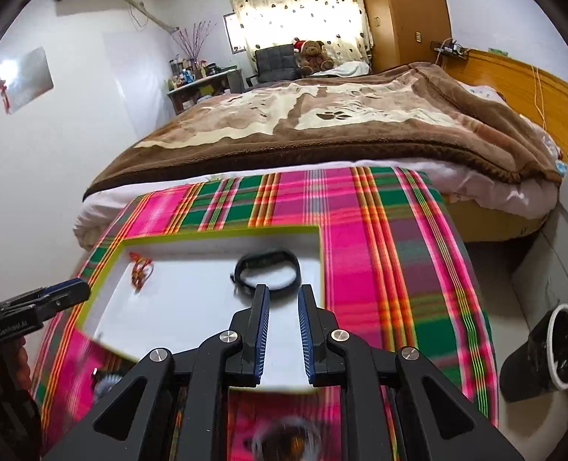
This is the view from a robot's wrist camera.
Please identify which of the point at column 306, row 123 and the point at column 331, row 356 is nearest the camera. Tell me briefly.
Going with the point at column 331, row 356.
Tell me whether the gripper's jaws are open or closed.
The gripper's jaws are open.
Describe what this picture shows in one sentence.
A black gripper reaches over a table with a colourful striped cloth, where a white tray with a green rim holds a black loop and a small orange-brown item, with a bed behind it.
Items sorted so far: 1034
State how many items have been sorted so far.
1034 items
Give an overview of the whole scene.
A table covered with a pink, green and orange striped cloth stands in a bedroom, with a green-rimmed white tray on it and a black gripper in front. Behind the table is a bed with a brown and beige blanket. Further back are a teddy bear, a patterned curtain and a small table with items on it.
